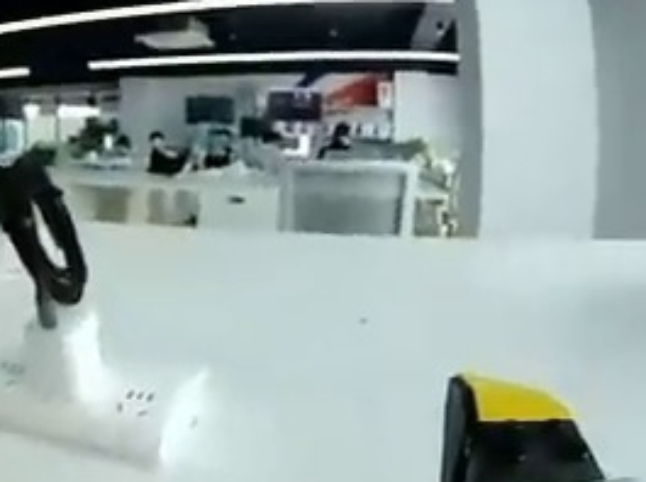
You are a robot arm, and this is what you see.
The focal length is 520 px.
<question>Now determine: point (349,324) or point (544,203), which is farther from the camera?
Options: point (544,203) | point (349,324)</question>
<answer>point (544,203)</answer>
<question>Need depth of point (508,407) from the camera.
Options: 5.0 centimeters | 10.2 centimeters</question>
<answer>10.2 centimeters</answer>
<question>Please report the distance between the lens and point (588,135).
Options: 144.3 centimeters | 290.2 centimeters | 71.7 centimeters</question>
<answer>290.2 centimeters</answer>
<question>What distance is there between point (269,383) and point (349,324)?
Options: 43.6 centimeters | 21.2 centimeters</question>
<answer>21.2 centimeters</answer>
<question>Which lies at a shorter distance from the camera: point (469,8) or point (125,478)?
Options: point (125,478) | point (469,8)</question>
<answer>point (125,478)</answer>
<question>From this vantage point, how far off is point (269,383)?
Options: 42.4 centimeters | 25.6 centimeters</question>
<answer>42.4 centimeters</answer>
